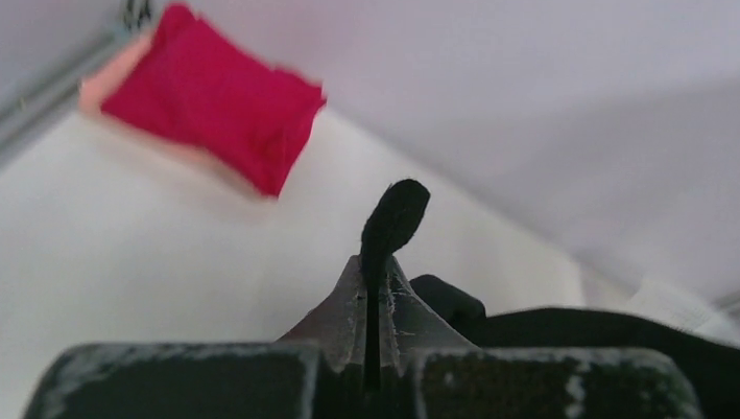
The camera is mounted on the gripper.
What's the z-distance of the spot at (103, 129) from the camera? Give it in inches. 19.9 in
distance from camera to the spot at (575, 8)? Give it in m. 0.572 m
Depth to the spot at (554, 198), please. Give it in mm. 778 mm
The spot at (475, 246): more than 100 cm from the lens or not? nope
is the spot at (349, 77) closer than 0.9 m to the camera yep
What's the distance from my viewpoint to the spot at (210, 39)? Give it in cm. 59.2 cm
